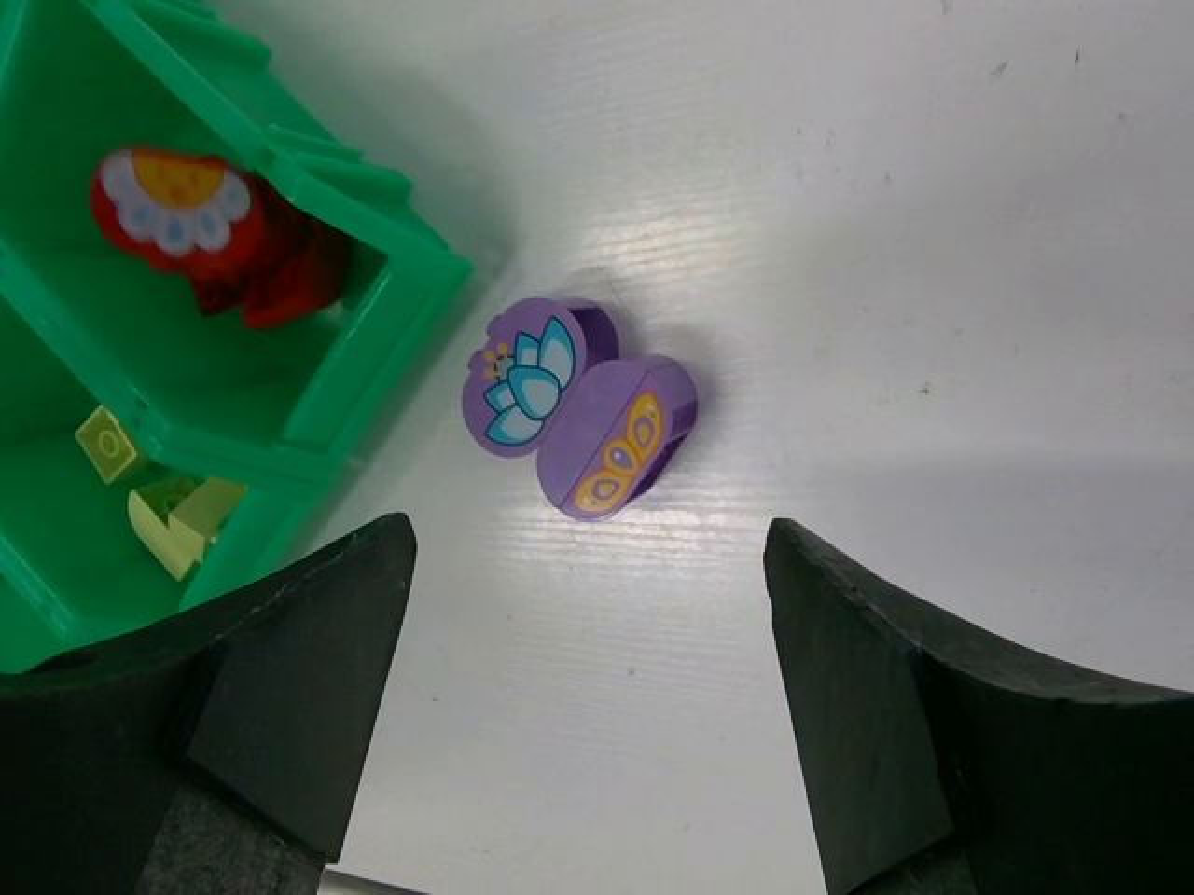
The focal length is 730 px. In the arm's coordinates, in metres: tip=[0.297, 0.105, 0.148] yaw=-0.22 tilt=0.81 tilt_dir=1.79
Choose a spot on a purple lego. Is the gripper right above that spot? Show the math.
Purple lego: at (549, 386)
Going straight down, the gripper lands at: (751, 439)
Offset right in the image ≈ -0.066 m
Offset up in the image ≈ 0.020 m
Image right, in the arm's axes = (cos(yaw), sin(yaw)) = (cos(-0.22), sin(-0.22)) = (0.976, -0.218)
Image up, in the arm's axes = (-sin(yaw), cos(yaw)) = (0.218, 0.976)
Move = offset right × image right + offset up × image up = -0.066 × (0.976, -0.218) + 0.020 × (0.218, 0.976) = (-0.060, 0.034) m
New position = tip + move = (0.297, 0.105) + (-0.060, 0.034) = (0.237, 0.139) m
Length of the move = √((-0.060)² + 0.034²) = 0.069 m
Lined up (within 0.02 m)? 0.069 ≥ 0.02, so no
